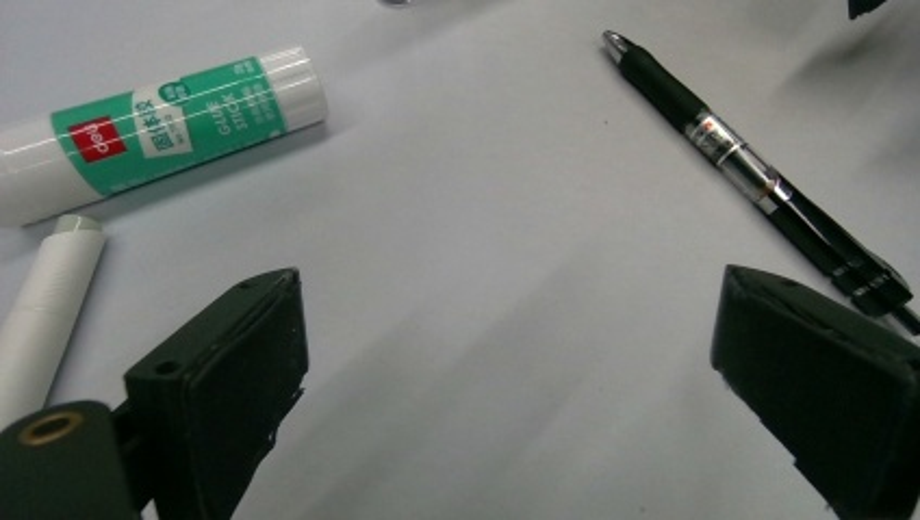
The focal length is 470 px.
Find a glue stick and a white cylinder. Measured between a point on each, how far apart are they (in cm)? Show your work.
Glue stick: pixel (113, 144), depth: about 13.0 cm
White cylinder: pixel (40, 321), depth: about 11.9 cm
Gap across the image: about 4.9 cm
Depth gap = 13.0 - 11.9 = 1.1 cm
Total distance = sqrt(gap across the image^2 + depth gap^2) = sqrt(4.9^2 + 1.1^2) = 5.0 cm
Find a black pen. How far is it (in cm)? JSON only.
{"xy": [871, 282], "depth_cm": 14.1}
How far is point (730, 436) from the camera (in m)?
0.125
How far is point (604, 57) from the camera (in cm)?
19.6
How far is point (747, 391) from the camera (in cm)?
8.2
